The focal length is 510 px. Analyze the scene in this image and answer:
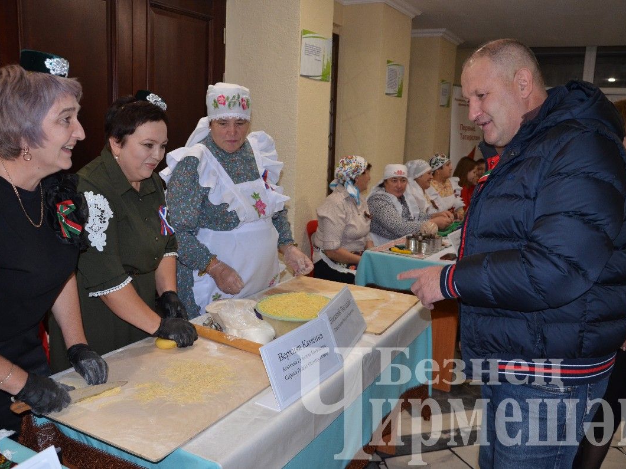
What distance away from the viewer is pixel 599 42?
762 cm

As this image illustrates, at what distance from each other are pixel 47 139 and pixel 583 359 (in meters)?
1.40

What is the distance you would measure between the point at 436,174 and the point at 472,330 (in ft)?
14.4

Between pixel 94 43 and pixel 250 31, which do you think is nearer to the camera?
pixel 94 43

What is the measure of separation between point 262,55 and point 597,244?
124 inches

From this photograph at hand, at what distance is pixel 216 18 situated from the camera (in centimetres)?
374

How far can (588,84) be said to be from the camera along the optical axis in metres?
1.28

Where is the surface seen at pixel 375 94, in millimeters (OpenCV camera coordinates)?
(652, -1452, 5331)

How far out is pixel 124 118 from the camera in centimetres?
165

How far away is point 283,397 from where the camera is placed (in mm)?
1174

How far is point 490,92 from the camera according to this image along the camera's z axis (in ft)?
4.46

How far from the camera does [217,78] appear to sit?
3.79 meters

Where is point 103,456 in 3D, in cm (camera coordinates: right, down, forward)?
(-43, 46, 105)

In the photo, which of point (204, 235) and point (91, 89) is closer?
point (204, 235)

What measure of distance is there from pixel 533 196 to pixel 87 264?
121 centimetres

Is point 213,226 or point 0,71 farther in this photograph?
point 213,226

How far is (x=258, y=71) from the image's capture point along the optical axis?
12.6 ft

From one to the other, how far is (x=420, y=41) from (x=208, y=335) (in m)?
6.48

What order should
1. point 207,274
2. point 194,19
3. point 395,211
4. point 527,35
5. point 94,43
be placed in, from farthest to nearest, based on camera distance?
1. point 527,35
2. point 395,211
3. point 194,19
4. point 94,43
5. point 207,274

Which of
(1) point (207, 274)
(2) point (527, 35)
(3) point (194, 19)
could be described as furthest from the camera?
(2) point (527, 35)

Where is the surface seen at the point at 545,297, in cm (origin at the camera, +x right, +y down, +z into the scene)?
(54, 15, 120)

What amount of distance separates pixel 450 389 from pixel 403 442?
698 mm

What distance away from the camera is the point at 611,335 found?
51.0 inches
